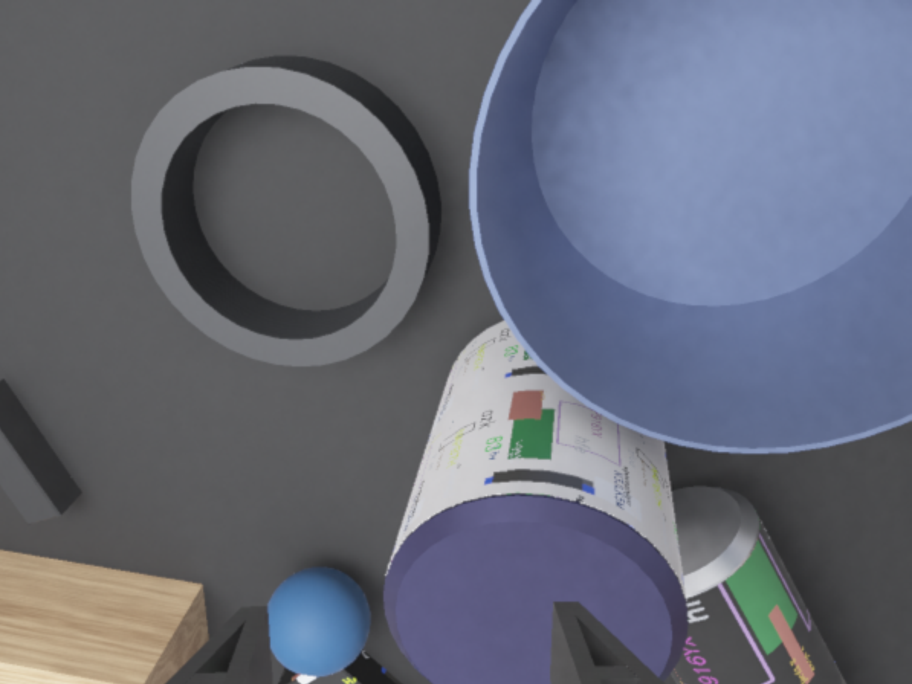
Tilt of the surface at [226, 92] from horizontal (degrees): 0°
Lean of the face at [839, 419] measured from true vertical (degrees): 0°
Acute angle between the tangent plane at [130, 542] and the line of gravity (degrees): 90°
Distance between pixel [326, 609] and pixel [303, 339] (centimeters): 11.3 centimetres
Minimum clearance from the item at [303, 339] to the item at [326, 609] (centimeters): 9.8 centimetres
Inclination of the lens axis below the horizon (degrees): 63°
